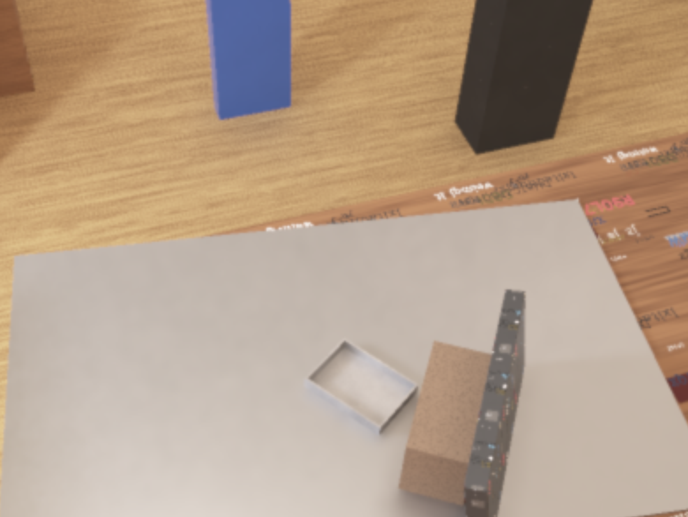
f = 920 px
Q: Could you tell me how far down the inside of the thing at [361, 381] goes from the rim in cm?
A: 0.9
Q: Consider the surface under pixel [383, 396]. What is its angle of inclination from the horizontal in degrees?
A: 0
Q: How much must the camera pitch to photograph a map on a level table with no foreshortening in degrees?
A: 43
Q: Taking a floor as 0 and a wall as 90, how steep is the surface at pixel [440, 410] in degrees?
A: 0
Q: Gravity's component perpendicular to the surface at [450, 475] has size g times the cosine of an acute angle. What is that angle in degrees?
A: 90
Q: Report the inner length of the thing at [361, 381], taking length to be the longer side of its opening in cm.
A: 7.2
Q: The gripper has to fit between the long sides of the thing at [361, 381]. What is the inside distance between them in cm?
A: 5.0
